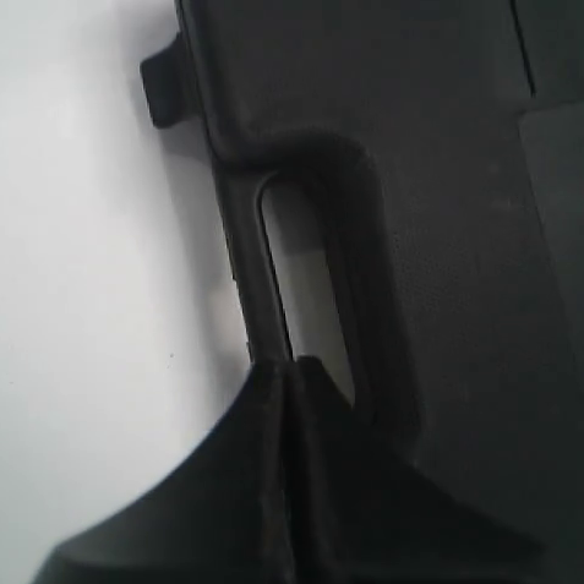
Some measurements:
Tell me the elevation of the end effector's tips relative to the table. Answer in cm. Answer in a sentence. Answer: The tips are 13.1cm up.
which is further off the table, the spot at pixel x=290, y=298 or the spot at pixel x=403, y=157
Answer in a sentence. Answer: The spot at pixel x=403, y=157 is higher.
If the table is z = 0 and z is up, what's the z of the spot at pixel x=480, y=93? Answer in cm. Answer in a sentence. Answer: It's 5.8cm up.
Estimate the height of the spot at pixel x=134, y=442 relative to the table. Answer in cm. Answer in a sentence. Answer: Its height is 0.0cm.
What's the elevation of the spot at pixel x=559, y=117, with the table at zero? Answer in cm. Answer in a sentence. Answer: It's 5.7cm up.
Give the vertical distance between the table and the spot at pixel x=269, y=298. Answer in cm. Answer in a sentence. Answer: It's 4.1cm up.
